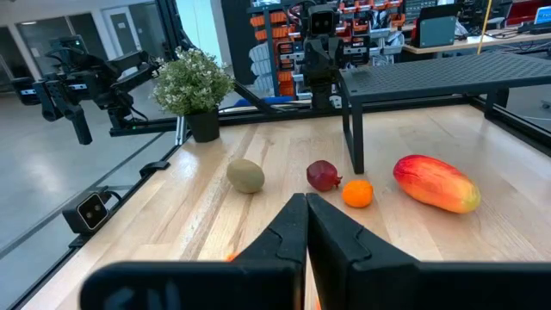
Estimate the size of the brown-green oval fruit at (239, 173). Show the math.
Real size ≈ 6.5 cm
Edges: (227, 167), (262, 184)
Size in the image = √((262 - 227)² + (184 - 167)²) = 39 px
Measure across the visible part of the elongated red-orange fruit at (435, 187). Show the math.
Real size ≈ 5.7 cm
Edges: (430, 204), (444, 163)
Size in the image = √((444 - 430)² + (204 - 163)²) = 43 px
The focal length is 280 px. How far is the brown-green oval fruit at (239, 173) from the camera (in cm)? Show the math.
Distance = focal length · real size / size in the image = 280 · 6.5 / 39 = 46.7 cm
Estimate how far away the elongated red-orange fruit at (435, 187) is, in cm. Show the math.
Distance = focal length · real size / size in the image = 280 · 5.7 / 43 = 37.1 cm
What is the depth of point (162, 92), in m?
0.600
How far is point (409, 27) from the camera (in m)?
2.217
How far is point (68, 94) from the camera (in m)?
0.642
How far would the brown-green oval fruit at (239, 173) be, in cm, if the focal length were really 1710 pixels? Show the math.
Distance = focal length · real size / size in the image = 1710 · 6.5 / 39 = 285.0 cm
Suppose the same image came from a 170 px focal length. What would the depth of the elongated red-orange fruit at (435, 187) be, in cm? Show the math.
Distance = focal length · real size / size in the image = 170 · 5.7 / 43 = 22.5 cm
